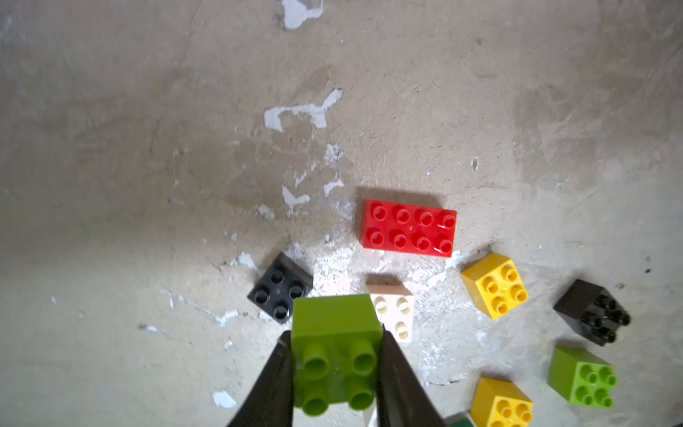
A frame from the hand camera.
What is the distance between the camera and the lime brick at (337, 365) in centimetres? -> Around 8.0 centimeters
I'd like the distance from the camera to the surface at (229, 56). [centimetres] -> Around 17.0 centimeters
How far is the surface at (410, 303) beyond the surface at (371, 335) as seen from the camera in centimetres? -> Around 8.7 centimeters
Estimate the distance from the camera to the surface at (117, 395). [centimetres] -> Around 17.5 centimeters
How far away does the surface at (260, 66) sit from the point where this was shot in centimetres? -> Around 17.2 centimeters
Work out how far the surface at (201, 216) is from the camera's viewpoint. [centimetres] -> Around 17.4 centimeters
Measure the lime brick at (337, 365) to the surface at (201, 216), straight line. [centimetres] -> Around 14.3 centimeters
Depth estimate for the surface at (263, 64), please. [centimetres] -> Around 17.2 centimeters
